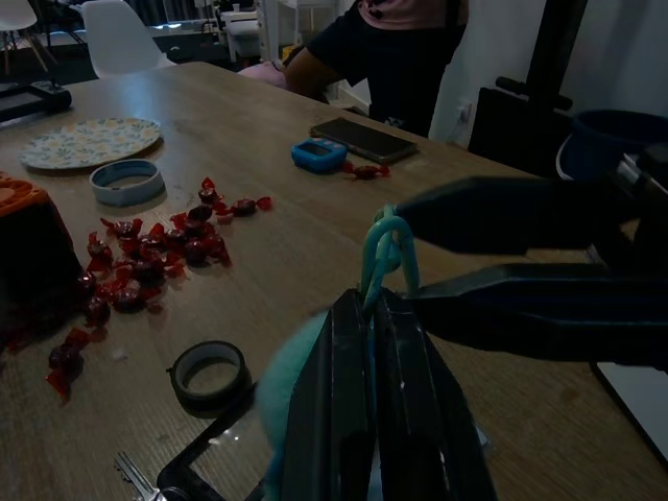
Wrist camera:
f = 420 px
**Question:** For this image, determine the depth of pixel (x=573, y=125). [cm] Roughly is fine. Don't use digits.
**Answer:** One hundred five centimetres.

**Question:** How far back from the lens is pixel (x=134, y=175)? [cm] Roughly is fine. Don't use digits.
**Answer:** Fifty-two centimetres.

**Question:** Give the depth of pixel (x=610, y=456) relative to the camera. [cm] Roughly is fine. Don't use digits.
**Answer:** Twenty-three centimetres.

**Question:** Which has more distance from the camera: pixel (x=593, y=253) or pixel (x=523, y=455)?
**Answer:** Pixel (x=523, y=455).

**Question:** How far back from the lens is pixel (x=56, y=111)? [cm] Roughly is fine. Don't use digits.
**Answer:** Seventy-four centimetres.

